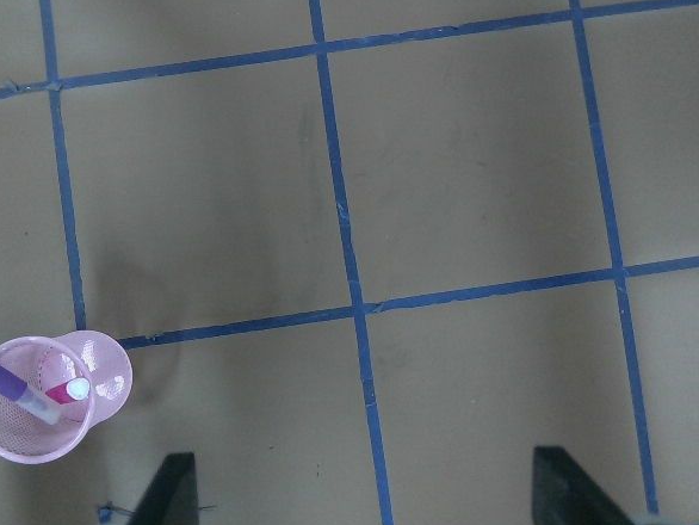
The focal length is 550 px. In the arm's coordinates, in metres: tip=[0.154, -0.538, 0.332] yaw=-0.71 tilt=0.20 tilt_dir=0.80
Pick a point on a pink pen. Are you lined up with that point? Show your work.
Pink pen: at (72, 390)
Where the gripper would land: (331, 362)
Offset right in the picture: about -0.180 m
Offset up in the picture: about -0.006 m
Picture right, in the arm's axes = (cos(yaw), sin(yaw)) = (cos(-0.71), sin(-0.71)) = (0.758, -0.652)
Picture up, in the arm's axes = (-sin(yaw), cos(yaw)) = (0.652, 0.758)
Move = offset right * picture right + offset up * picture up = -0.180 * (0.758, -0.652) + (-0.006) * (0.652, 0.758) = (-0.140, 0.113) m
Goal = tip + move = (0.154, -0.538) + (-0.140, 0.113) = (0.014, -0.425) m
Length of the move = sqrt((-0.140)^2 + 0.113^2) = 0.180 m
Lined up (within 0.02 m)? 0.180 >= 0.02, so no
